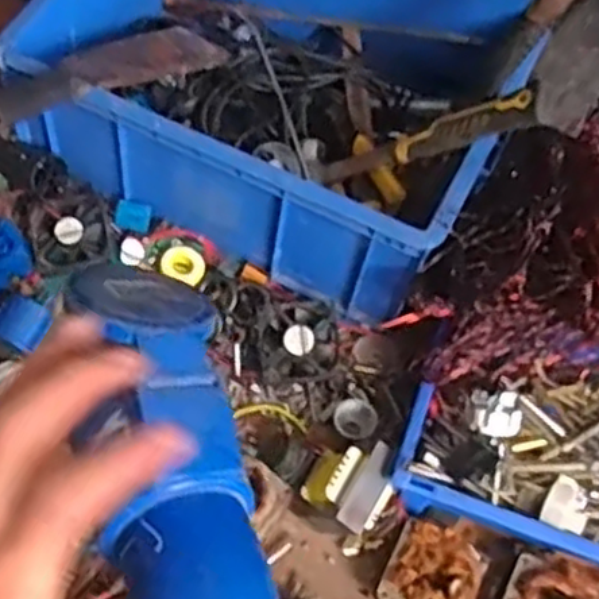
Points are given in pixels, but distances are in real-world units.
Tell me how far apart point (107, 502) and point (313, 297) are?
0.647 m

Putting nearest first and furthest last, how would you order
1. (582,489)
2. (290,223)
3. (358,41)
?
1. (582,489)
2. (290,223)
3. (358,41)

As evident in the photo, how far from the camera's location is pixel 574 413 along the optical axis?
83.6cm

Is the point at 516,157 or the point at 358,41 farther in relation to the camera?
the point at 358,41

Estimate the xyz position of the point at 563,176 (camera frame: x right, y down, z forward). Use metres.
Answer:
(0.236, -0.109, 0.832)

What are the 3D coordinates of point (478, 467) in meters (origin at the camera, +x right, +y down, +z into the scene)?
(0.153, 0.147, 0.762)

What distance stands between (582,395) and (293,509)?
0.955ft

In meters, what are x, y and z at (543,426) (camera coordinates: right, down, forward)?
(0.220, 0.119, 0.813)

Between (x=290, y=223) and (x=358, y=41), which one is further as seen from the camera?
(x=358, y=41)

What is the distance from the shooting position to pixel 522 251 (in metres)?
0.793

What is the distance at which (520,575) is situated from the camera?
0.790m

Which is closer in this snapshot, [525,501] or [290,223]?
[525,501]

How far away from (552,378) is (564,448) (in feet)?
0.236

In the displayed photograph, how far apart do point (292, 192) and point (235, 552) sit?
1.762 feet

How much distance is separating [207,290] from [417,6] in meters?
0.473

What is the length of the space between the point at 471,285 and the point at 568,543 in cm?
24.5

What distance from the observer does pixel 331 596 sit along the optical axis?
2.628ft

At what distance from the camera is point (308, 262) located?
89.9 centimetres

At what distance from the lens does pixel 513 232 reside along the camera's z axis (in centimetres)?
79.5

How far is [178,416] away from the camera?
0.325 m

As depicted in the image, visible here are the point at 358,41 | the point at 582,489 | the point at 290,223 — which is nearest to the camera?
the point at 582,489

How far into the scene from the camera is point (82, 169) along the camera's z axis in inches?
37.34

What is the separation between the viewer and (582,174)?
82.8 cm
